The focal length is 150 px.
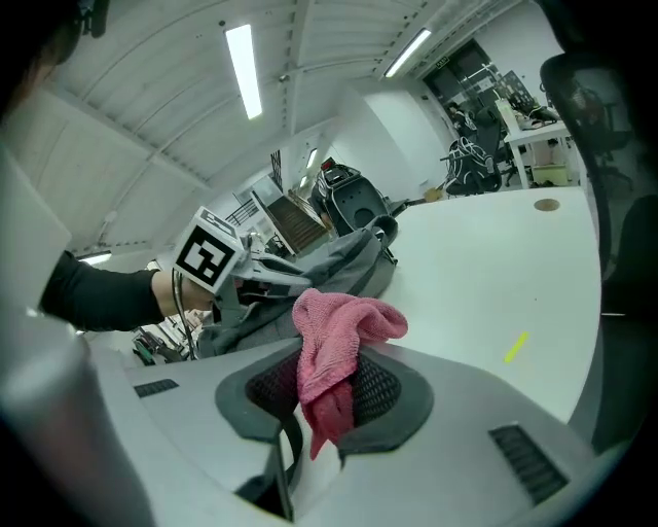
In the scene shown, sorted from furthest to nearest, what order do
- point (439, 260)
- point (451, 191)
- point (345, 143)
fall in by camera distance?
point (345, 143) → point (451, 191) → point (439, 260)

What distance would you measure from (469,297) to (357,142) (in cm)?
416.5

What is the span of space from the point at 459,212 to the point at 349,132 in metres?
4.032

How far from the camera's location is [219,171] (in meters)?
2.630

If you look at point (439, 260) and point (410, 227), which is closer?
point (439, 260)

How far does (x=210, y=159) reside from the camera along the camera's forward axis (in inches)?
83.92

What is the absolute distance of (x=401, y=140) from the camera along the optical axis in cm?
241.7

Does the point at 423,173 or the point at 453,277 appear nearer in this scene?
the point at 453,277

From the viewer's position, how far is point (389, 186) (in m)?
3.368

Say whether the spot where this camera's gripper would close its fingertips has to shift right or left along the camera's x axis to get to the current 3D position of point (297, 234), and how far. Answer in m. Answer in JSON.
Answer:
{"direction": "left", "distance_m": 1.041}

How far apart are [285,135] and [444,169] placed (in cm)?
361.3

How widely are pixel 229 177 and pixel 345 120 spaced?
2.894 meters

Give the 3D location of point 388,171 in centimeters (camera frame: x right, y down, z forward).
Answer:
(138.3, -201.2, 306.7)

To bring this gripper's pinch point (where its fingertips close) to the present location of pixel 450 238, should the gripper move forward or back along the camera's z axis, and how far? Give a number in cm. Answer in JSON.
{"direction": "forward", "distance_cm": 18.7}

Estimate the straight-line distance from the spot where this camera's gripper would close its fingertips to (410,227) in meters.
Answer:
0.479

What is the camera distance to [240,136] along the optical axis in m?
2.148

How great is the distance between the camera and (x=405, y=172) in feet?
8.886

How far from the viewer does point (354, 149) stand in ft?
11.153

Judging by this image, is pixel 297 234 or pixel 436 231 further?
pixel 297 234

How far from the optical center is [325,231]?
18.155 ft

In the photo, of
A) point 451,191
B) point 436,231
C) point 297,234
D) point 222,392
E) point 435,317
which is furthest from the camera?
point 297,234

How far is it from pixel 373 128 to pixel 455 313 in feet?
12.174

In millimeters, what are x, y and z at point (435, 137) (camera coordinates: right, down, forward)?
(2507, -2848, 2568)

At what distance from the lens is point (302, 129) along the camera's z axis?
2.831 meters

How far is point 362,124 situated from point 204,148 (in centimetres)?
307.0

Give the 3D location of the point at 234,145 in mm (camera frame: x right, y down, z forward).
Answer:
(-1718, -2180, 2283)

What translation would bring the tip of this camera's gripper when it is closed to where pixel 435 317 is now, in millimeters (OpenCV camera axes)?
(161, 26, 80)
